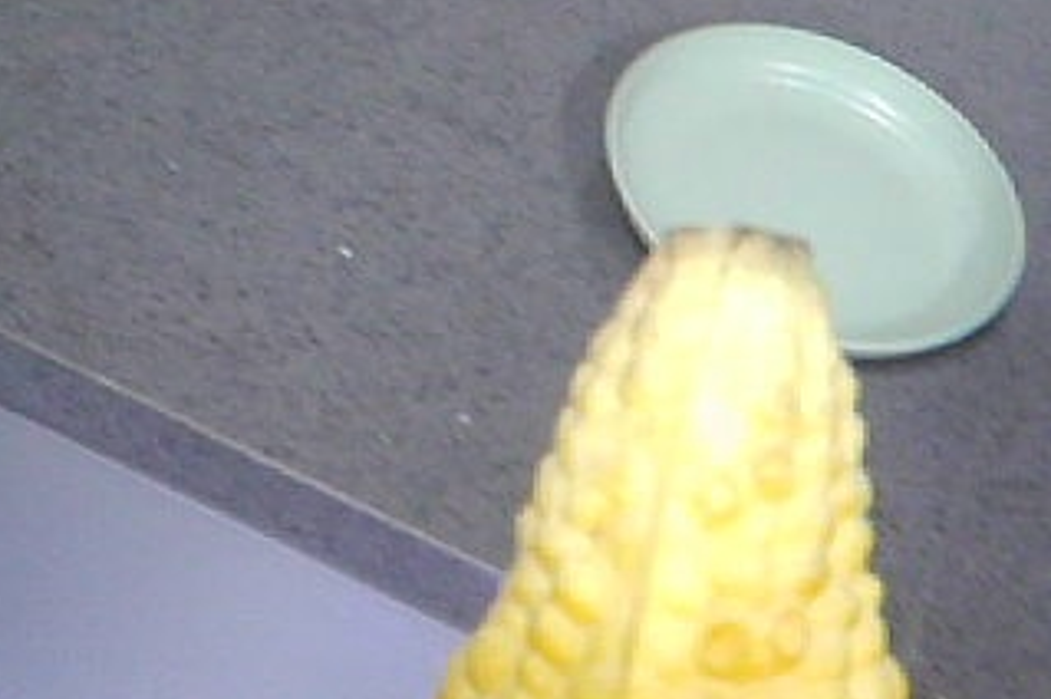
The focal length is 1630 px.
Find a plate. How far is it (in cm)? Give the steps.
Pixel: (772, 126)
Endpoints: (628, 71), (1012, 288)
Apparent size = √((1012 - 628)² + (288 - 71)²) = 441 px
Actual size ≈ 19.4 cm
Distance = focal length · actual size / apparent size = 1630 · 19.4 / 441 = 71.7 cm
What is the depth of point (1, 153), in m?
0.627
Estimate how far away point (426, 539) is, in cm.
58.3
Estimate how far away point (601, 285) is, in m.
0.670
